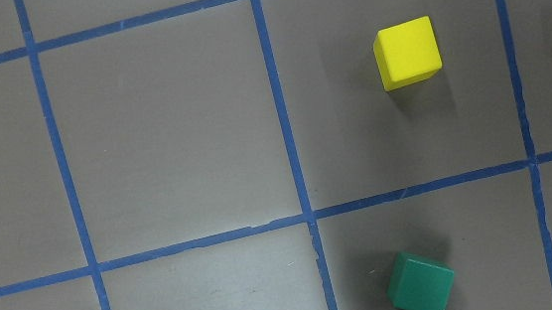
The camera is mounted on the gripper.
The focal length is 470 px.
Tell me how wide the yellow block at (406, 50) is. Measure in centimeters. 5.7 cm
